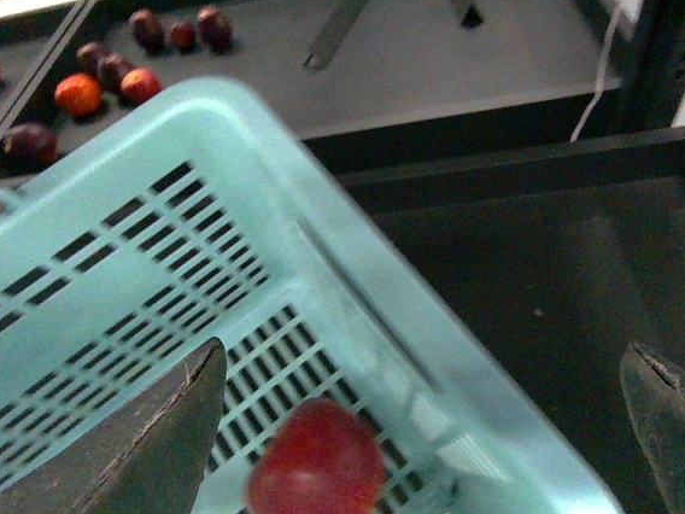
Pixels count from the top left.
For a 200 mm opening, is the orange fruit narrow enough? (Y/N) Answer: Y
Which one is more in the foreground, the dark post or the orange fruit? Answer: the dark post
